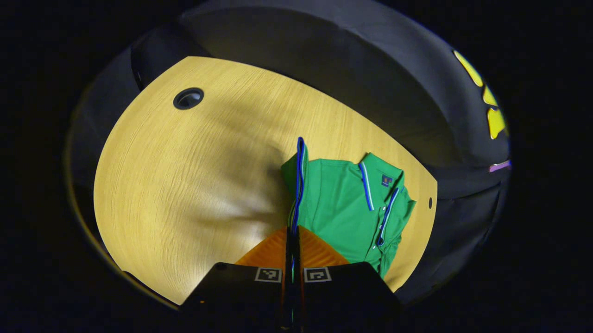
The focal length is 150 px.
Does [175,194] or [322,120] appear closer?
[175,194]

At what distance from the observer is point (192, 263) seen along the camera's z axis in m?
0.123

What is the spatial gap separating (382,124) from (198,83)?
16.64 inches

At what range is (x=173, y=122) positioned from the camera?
154 millimetres

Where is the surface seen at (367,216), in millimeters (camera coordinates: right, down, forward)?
(136, 101, 243)

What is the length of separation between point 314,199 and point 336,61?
0.268m

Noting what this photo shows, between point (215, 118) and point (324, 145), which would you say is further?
point (324, 145)

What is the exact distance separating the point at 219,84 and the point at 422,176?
25.75 inches

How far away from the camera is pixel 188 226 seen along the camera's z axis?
0.139 metres

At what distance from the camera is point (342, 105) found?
0.292 metres

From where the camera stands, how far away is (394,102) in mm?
227

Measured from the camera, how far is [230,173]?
7.04 inches

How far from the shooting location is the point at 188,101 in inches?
6.65

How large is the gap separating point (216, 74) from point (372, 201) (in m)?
0.411

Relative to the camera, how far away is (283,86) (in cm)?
24.4

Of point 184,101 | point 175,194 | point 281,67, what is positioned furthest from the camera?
point 281,67

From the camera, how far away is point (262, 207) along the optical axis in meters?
0.184

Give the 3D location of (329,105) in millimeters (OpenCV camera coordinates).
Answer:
(72, -152, 276)

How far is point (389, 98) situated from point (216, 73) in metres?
0.348

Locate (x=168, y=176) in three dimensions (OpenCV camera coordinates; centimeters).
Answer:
(-16.6, 1.0, 14.1)

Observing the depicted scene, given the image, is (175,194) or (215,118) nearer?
(175,194)

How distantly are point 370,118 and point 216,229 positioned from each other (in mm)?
397

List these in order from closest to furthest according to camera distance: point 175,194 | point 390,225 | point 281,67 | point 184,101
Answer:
1. point 175,194
2. point 184,101
3. point 281,67
4. point 390,225
